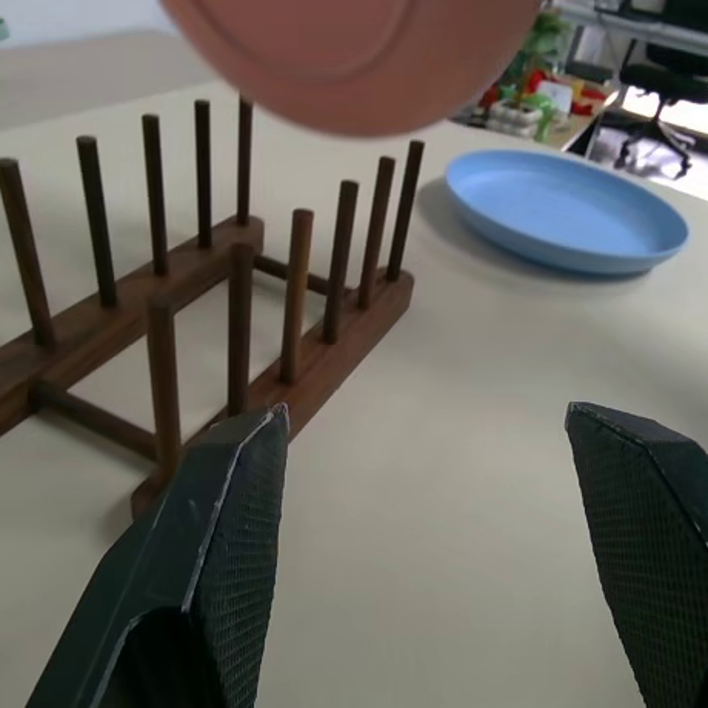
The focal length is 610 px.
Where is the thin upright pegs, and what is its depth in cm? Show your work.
Location: (99, 222)
Opposite edges: (85, 135), (110, 307)
Apparent size = sqrt((110 - 85)^2 + (307 - 135)^2) = 174 px
Physical size ≈ 7.8 cm
Depth = focal length * physical size / apparent size = 610 * 7.8 / 174 = 27.3 cm
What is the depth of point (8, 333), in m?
0.28
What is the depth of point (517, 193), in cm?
52.3
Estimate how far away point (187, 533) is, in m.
0.07
